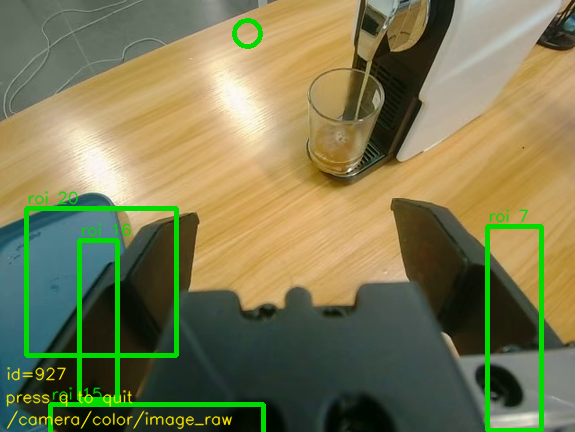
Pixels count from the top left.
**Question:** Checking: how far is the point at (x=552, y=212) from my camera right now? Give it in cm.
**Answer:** 32.1 centimetres

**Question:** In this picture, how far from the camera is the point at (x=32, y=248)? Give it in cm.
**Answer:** 31.0 centimetres

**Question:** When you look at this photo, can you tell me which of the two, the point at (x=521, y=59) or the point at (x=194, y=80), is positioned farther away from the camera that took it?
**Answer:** the point at (x=194, y=80)

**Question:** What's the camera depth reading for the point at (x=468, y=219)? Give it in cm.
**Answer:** 32.0 centimetres

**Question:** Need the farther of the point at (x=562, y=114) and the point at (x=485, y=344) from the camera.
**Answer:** the point at (x=562, y=114)

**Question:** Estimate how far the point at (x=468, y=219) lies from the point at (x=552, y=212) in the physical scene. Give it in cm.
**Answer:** 10.8 centimetres

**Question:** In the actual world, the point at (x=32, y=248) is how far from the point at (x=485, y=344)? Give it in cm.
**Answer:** 43.2 centimetres

